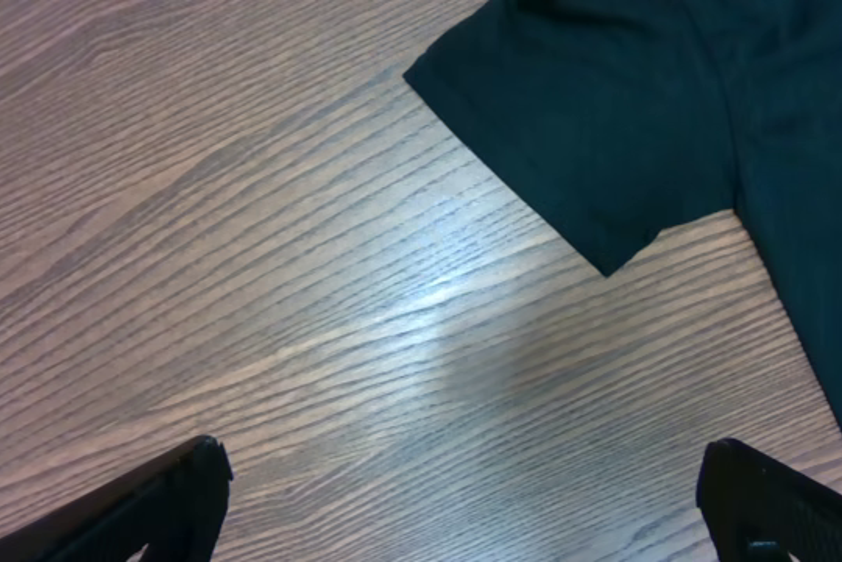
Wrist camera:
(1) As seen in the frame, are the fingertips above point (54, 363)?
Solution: No.
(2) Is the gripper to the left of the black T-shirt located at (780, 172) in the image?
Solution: yes
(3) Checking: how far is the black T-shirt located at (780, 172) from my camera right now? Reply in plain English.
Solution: I'd say 26.3 centimeters.
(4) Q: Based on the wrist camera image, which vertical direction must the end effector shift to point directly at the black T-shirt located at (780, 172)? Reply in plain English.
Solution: It's up.
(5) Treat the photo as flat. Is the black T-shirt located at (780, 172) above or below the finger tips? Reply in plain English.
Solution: The black T-shirt located at (780, 172) appears above the finger tips in the photo.
